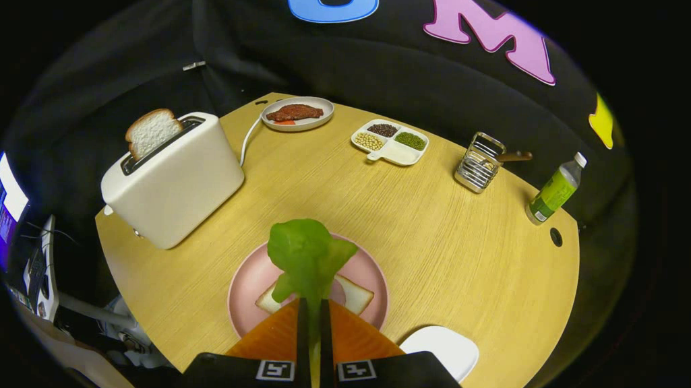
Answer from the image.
Is it pixel (158, 170) or pixel (454, 182) that's closer to the camera?
=> Pixel (158, 170)
Is the gap between the camera and pixel (236, 147) smaller than 30 inches?
=> Yep
Depth reading at pixel (429, 127)?
=> Around 23.6 inches
how much behind pixel (423, 368) is pixel (176, 162)
=> Around 7.1 inches
Compute the depth of pixel (350, 333) in camera coordinates.
=> Around 3.7 inches
Pixel (158, 170) and pixel (429, 127): distance?
=> Around 25.6 inches
